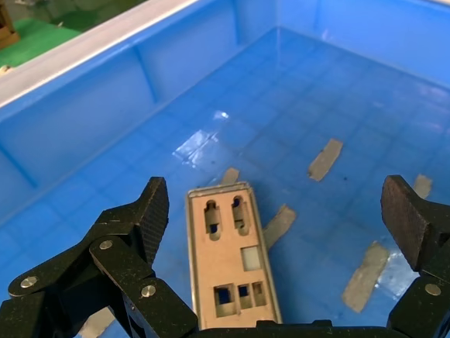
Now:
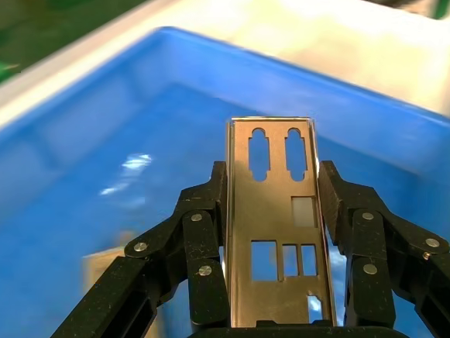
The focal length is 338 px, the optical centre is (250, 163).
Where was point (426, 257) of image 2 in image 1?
on the gripper
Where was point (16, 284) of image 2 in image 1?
hidden
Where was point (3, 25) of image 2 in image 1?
[93, 6]
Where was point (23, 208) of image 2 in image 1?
[123, 141]
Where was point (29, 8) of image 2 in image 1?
out of view
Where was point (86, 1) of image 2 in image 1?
out of view
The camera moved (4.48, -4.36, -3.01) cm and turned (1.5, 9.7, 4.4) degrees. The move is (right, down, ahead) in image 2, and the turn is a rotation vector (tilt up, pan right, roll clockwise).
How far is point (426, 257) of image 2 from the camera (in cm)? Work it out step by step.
In image 1: it moves with the camera, so can't triangulate
Estimated depth ≈ 9.8 cm
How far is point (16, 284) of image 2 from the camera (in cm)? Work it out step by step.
In image 1: hidden, so can't triangulate
Estimated depth ≈ 26.6 cm
